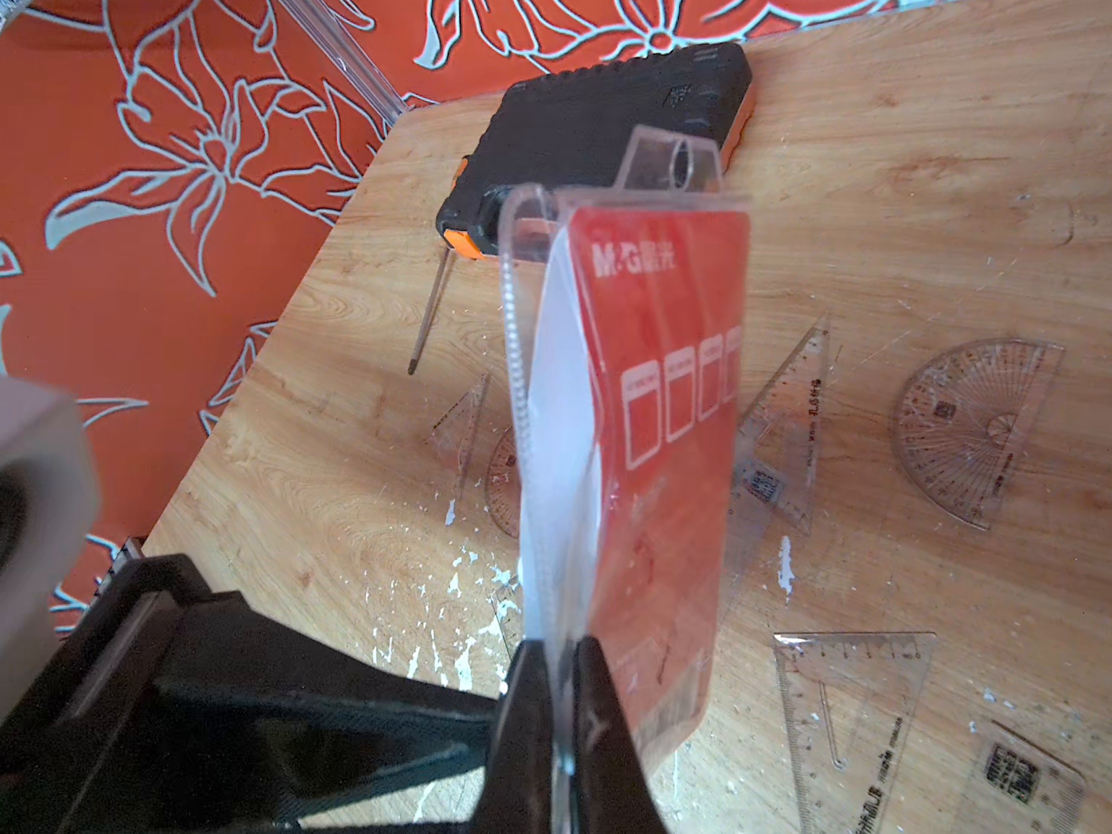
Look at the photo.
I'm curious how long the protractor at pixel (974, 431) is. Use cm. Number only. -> 9.1
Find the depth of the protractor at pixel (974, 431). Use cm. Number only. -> 25.2
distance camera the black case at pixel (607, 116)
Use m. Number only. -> 0.423
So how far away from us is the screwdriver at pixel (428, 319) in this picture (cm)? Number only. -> 52.9
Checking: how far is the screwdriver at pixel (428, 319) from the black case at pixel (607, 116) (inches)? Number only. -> 10.3
